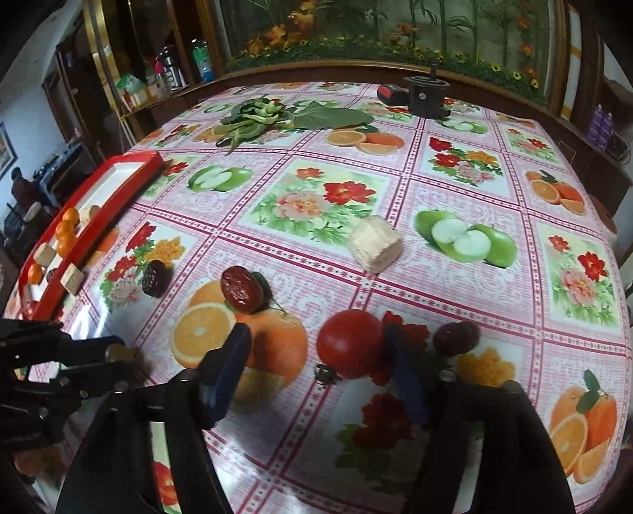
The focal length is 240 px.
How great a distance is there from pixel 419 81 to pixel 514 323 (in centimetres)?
33.8

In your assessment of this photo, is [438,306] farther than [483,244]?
No

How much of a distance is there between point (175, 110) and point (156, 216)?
1494mm

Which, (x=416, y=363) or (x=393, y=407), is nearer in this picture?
(x=416, y=363)

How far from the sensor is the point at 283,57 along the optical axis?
2.967 ft

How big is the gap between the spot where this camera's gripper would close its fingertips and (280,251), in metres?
0.06

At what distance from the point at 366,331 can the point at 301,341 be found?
0.04 metres

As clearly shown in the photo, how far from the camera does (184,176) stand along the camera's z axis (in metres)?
0.25

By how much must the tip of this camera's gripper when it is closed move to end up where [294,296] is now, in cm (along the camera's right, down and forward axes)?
(-1.3, -1.7, 1.4)

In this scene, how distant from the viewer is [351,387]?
0.357ft

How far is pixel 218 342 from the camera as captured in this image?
5.12 inches

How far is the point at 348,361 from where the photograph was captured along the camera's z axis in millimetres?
95

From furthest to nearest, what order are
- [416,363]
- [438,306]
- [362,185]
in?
[362,185] → [438,306] → [416,363]

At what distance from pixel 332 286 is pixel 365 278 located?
0.068 feet

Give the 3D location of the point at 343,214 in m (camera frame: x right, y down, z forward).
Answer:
(0.022, -0.037, 0.179)

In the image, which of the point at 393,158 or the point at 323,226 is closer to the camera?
the point at 323,226

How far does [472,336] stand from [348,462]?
86 mm

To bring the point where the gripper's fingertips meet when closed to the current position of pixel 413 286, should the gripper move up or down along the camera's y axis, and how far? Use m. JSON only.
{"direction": "up", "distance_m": 0.023}

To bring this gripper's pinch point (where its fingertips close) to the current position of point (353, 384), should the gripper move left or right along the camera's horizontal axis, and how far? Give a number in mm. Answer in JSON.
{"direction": "right", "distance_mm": 18}

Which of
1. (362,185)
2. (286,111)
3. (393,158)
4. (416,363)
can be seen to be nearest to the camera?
(416,363)

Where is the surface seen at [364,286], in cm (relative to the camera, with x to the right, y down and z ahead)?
(3.0, 1.4, 14.2)

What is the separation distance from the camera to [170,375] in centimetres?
11.8

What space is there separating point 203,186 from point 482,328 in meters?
0.27

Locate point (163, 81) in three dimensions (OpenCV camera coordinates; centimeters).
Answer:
(-109.2, -131.7, 112.1)

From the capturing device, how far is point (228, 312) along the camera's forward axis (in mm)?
141

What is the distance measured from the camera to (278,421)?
0.10 meters

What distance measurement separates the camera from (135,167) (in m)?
0.30
